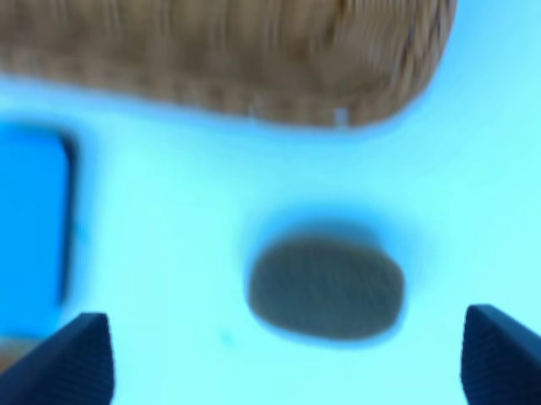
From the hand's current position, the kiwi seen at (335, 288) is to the right.
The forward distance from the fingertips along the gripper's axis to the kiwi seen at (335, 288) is 4.5in.
